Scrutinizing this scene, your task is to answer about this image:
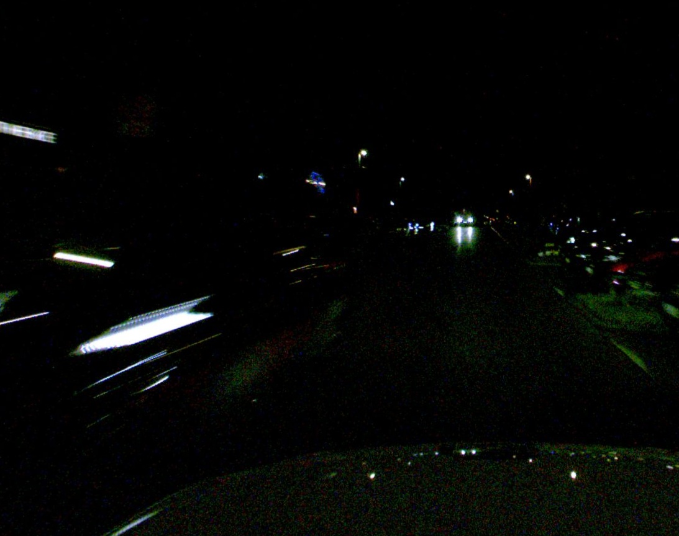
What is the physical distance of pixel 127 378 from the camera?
375 centimetres

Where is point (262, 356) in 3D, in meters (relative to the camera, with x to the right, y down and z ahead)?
(-0.47, 0.59, 4.43)

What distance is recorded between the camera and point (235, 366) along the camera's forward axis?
4.06m

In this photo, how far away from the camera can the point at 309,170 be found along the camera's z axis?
114 ft

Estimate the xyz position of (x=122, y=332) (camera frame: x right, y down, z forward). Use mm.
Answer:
(-1178, 353, 3893)

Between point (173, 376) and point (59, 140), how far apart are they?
1733cm

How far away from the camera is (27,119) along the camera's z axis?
17938mm

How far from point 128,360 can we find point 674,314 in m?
5.37

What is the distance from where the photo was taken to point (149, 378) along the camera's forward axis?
12.5ft

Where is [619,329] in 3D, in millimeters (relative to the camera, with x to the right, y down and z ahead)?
(3692, 828, 7438)

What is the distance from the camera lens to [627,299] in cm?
908

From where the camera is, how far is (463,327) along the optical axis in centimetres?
823

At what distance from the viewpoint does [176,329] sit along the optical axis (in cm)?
388

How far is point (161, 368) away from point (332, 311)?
257cm

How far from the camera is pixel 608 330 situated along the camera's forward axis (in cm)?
744
